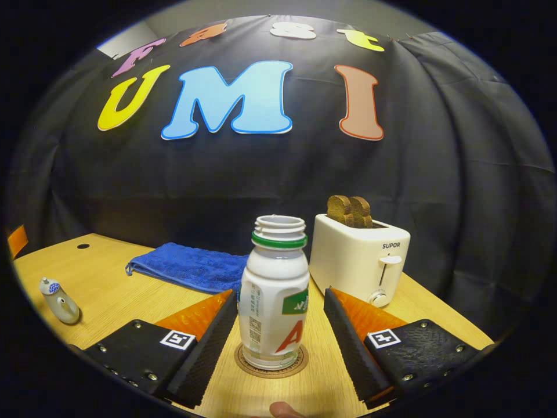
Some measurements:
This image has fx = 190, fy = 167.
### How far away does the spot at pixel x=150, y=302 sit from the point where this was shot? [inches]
8.9

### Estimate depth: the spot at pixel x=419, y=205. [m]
0.419

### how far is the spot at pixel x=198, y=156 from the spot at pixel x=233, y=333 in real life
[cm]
42.2

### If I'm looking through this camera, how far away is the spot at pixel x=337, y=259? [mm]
258

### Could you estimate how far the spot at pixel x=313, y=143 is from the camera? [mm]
416

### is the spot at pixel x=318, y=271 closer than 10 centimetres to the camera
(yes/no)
No

